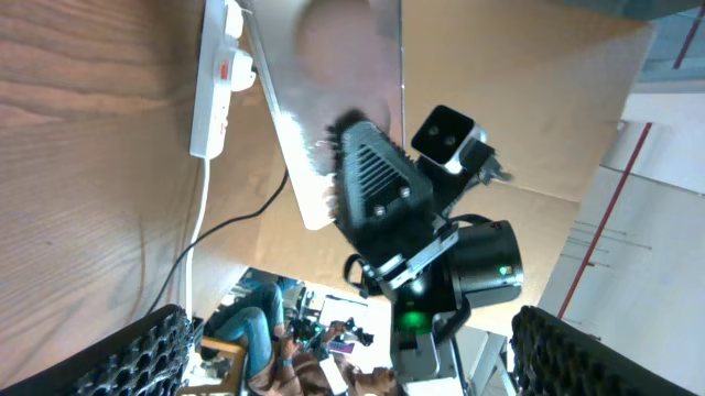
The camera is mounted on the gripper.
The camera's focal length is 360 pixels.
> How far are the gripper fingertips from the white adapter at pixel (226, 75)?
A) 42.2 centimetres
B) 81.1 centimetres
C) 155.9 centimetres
A
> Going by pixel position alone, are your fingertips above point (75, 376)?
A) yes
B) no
A
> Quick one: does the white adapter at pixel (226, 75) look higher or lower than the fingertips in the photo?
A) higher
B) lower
A
